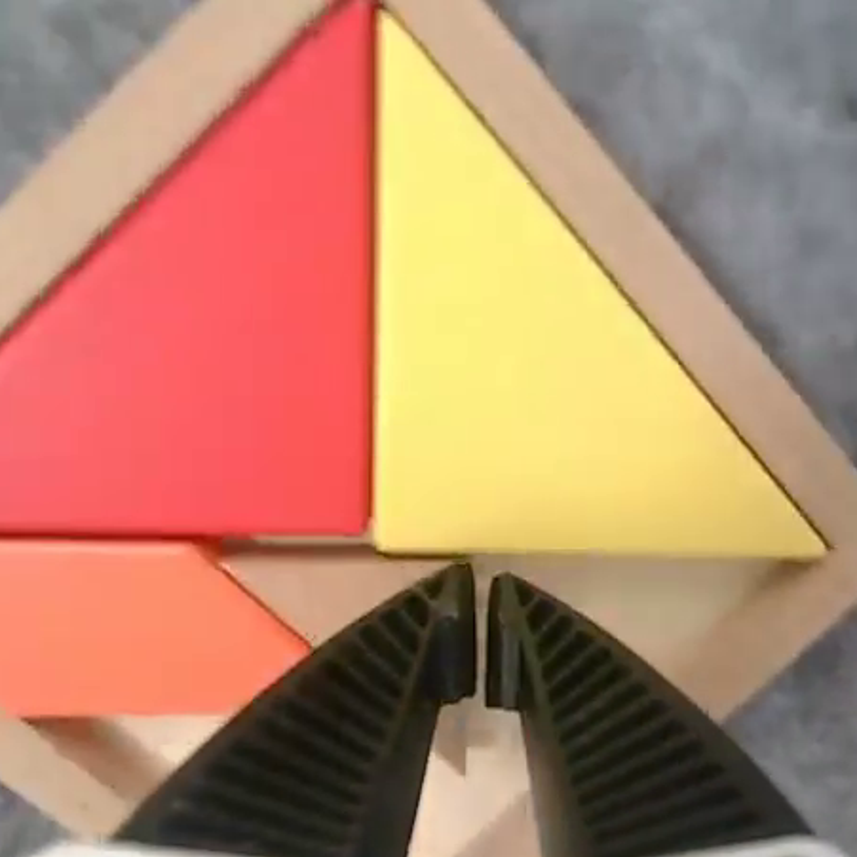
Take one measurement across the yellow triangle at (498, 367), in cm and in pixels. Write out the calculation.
Real size ≈ 4.1 cm
Opposite edges: (375, 468), (607, 280)
Size in pixels = √((607 - 375)² + (468 - 280)²) = 299 px
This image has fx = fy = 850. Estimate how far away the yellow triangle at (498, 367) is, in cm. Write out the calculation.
Distance from the camera = focal length · real size / size in pixels = 850 · 4.1 / 299 = 11.7 cm
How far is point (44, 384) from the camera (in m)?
0.109
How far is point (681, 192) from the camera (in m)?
0.125
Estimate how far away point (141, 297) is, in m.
0.109
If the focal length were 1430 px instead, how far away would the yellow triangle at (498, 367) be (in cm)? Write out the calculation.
Distance from the camera = focal length · real size / size in pixels = 1430 · 4.1 / 299 = 19.6 cm
